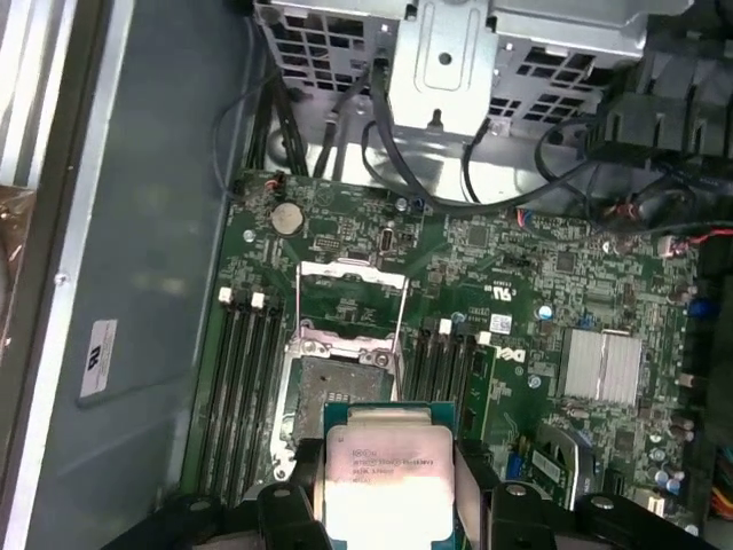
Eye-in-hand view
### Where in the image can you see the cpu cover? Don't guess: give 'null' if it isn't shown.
(353, 266)

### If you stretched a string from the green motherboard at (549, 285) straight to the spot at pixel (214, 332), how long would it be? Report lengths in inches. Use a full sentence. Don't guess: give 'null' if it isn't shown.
The distance of the green motherboard at (549, 285) from the spot at pixel (214, 332) is about 8.5 in.

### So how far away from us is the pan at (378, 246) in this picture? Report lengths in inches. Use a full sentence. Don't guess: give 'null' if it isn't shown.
null

